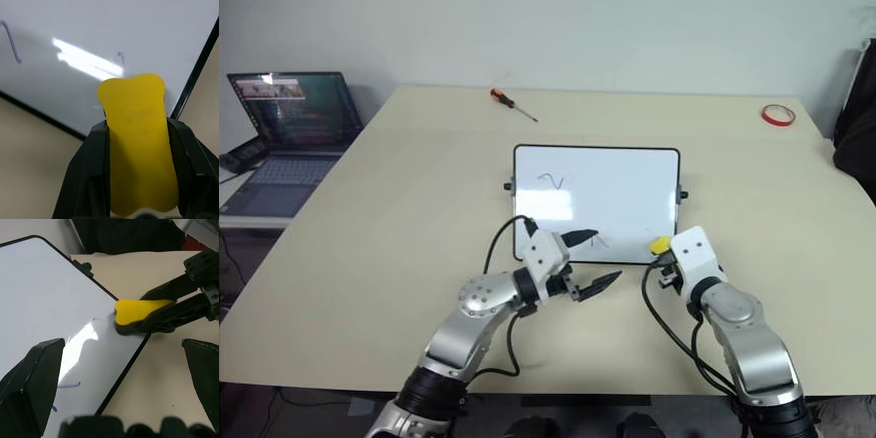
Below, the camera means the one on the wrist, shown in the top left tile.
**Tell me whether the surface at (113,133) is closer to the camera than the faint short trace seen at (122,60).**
yes

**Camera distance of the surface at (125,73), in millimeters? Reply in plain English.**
The surface at (125,73) lies at roughly 120 millimeters from the camera.

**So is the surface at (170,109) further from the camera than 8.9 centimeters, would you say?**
yes

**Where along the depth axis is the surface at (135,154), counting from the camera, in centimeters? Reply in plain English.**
The camera sees the surface at (135,154) at a depth of 8 centimeters.

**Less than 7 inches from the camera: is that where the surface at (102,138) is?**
yes

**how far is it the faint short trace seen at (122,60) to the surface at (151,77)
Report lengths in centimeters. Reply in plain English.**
The faint short trace seen at (122,60) and the surface at (151,77) are 3 centimeters apart.

